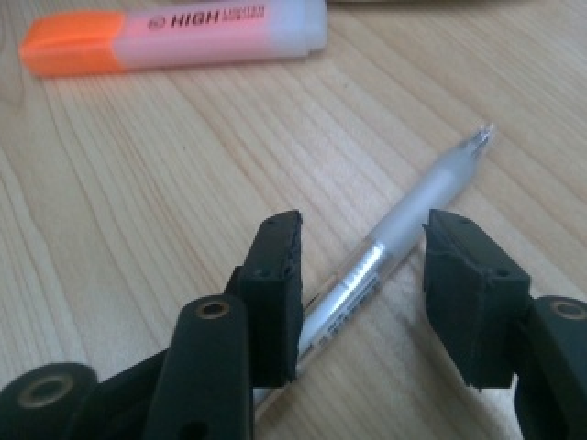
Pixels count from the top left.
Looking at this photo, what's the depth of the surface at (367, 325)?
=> 10.7 centimetres from the camera.
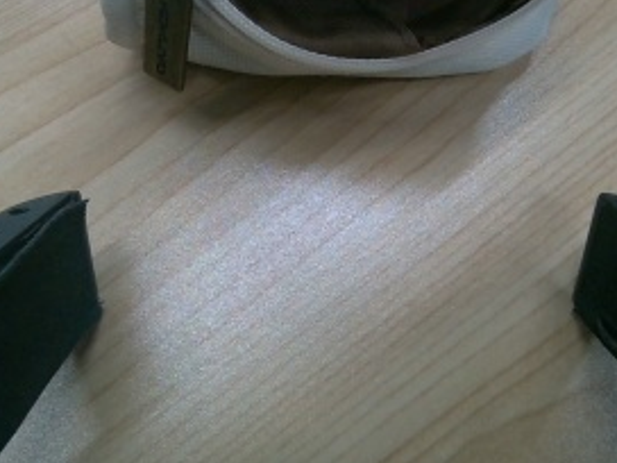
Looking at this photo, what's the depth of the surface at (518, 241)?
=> 10.3 centimetres from the camera.
